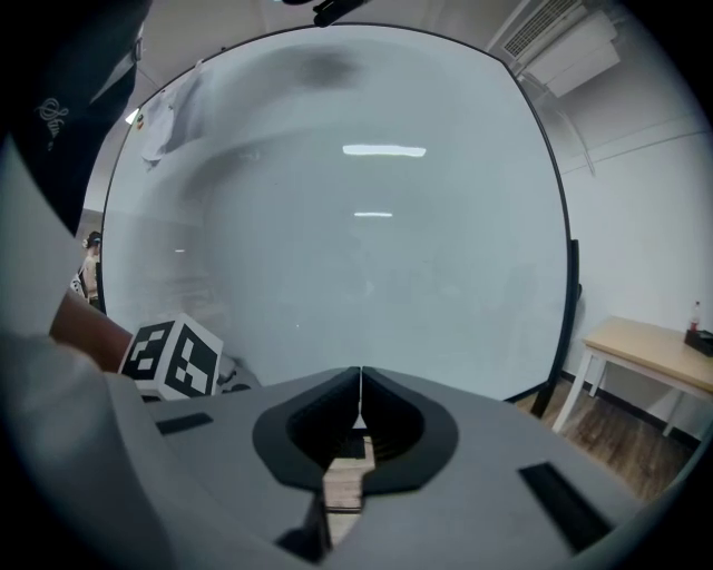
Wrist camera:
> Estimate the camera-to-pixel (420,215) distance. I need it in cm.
18.4
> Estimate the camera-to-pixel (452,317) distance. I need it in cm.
19.5
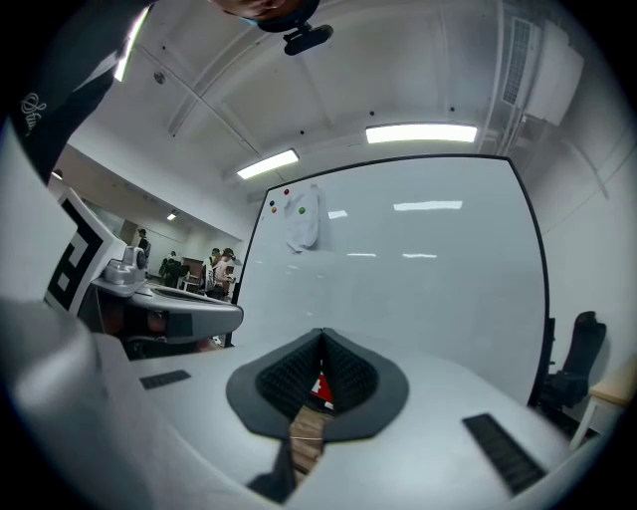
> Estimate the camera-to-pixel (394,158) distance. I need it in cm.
51.3
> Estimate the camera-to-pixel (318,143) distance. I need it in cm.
202.7
